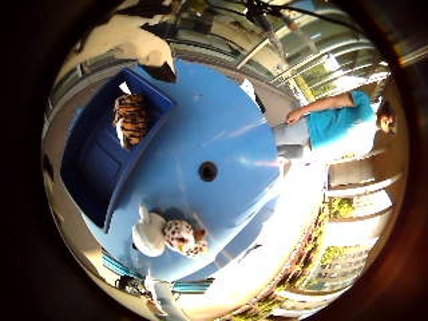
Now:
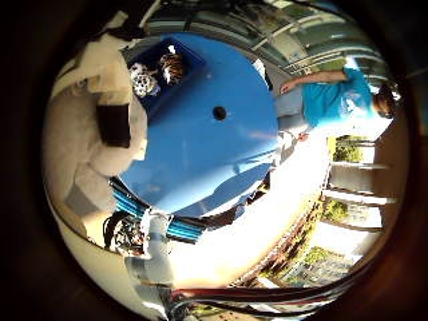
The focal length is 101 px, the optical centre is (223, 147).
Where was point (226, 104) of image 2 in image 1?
[216, 157]
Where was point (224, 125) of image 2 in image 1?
[216, 184]
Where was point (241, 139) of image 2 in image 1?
[241, 194]
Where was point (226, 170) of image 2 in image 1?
[227, 235]
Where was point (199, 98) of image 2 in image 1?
[177, 155]
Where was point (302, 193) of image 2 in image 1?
[307, 203]
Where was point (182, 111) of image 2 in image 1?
[155, 181]
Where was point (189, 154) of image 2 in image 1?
hidden
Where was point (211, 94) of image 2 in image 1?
[194, 145]
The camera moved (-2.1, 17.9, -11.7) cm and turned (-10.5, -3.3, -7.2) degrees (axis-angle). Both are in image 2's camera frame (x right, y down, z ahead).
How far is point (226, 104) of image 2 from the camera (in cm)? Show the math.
In image 1: (216, 157)
Lens distortion: small
Corrected for the turn = (216, 157) rotated by (10.5, 3.3, 7.2) degrees = (222, 138)
Shift in y = 138 - 104 = 34 px
Pixels from centre = 138 - 147 = -9 px
Depth = (focal length * move down - pixels from centre * move ahead) / shift = (101 * 17.9 - (-9) * (-11.7)) / 34 = (1807.9 - 105.3) / 34 = 1702.6 / 34 = 50.1 cm
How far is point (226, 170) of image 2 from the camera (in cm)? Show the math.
In image 1: (227, 235)
Lens distortion: too large to triangulate
Depth ~ 51.4 cm
